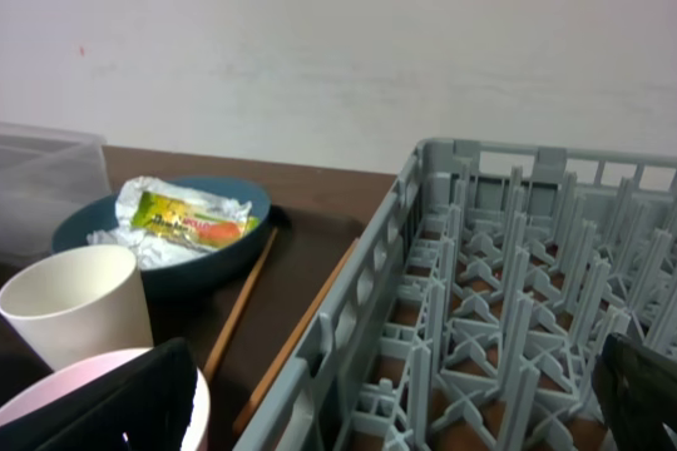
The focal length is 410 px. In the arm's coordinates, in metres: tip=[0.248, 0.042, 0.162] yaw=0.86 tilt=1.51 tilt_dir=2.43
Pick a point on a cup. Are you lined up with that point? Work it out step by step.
Cup: at (93, 327)
Spot straight below the gripper: below the image
Error right in the image ~ -0.180 m
Error up in the image ~ 0.116 m
Image right, in the arm's axes = (cos(yaw), sin(yaw)) = (cos(0.86), sin(0.86)) = (0.652, 0.758)
Image up, in the arm's axes = (-sin(yaw), cos(yaw)) = (-0.758, 0.652)
Move = error right * image right + error up * image up = -0.180 * (0.652, 0.758) + 0.116 * (-0.758, 0.652) = (-0.205, -0.061) m
New position = tip + move = (0.248, 0.042) + (-0.205, -0.061) = (0.043, -0.019) m
Distance to move = sqrt((-0.205)**2 + (-0.061)**2) = 0.214 m
Lined up (within 0.02 m)? 0.214 >= 0.02, so no
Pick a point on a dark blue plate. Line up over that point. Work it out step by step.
Dark blue plate: at (176, 282)
Spot straight below the gripper: below the image
Error right in the image ~ -0.188 m
Error up in the image ~ 0.217 m
Image right, in the arm's axes = (cos(yaw), sin(yaw)) = (cos(0.86), sin(0.86)) = (0.652, 0.758)
Image up, in the arm's axes = (-sin(yaw), cos(yaw)) = (-0.758, 0.652)
Move = error right * image right + error up * image up = -0.188 * (0.652, 0.758) + 0.217 * (-0.758, 0.652) = (-0.287, -0.001) m
New position = tip + move = (0.248, 0.042) + (-0.287, -0.001) = (-0.039, 0.041) m
Distance to move = sqrt((-0.287)**2 + (-0.001)**2) = 0.287 m
Already lined up (within 0.02 m)? 0.287 >= 0.02, so no
